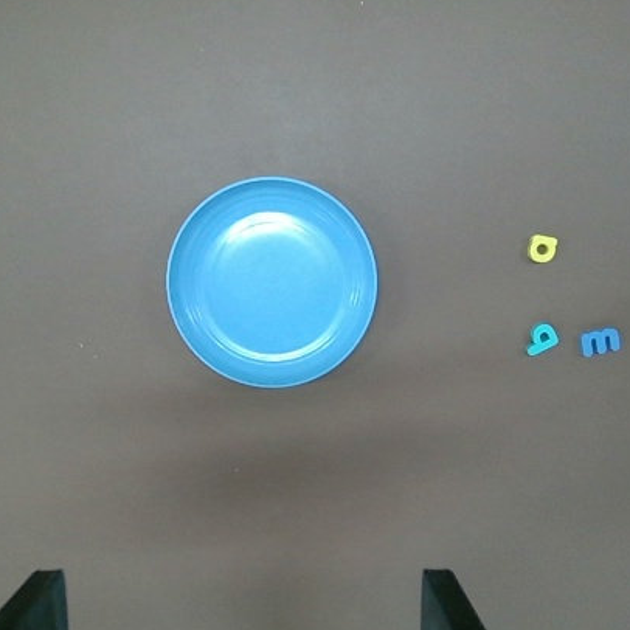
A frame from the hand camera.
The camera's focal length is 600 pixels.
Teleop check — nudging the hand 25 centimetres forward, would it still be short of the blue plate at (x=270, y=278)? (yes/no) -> Yes.
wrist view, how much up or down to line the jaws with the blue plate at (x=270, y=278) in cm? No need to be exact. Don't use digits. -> Up: ten centimetres.
